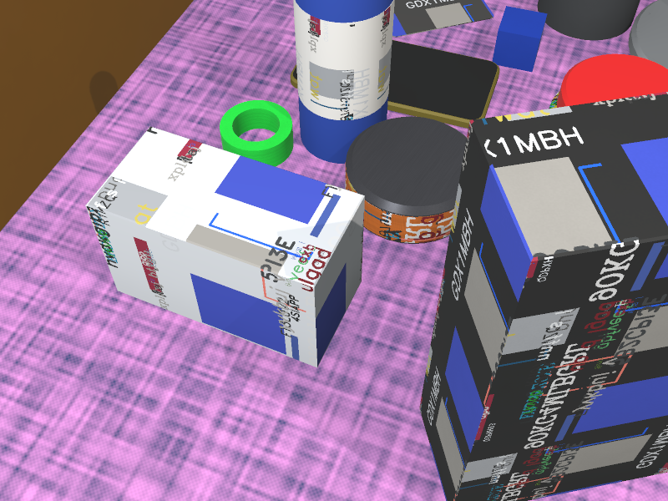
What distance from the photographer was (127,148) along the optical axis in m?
0.560

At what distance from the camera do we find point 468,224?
292 mm

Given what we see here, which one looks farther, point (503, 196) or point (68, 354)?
point (68, 354)

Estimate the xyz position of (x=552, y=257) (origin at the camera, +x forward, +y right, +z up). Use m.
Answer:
(0.236, 0.063, -0.002)

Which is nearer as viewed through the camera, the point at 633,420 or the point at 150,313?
the point at 633,420

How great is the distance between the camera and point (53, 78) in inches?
31.52

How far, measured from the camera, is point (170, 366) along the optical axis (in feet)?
1.496

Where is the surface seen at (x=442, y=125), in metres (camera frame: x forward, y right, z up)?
(0.523, 0.070, 0.080)

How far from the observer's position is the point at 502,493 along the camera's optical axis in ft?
1.285

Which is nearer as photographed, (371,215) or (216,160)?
(216,160)

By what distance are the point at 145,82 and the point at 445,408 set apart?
1.168ft

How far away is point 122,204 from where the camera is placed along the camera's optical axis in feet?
1.390

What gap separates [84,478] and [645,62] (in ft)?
1.207

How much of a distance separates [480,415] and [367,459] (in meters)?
0.121

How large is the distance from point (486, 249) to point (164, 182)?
21.5cm

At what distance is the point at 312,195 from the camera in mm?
427

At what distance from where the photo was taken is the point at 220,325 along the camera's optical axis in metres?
0.465
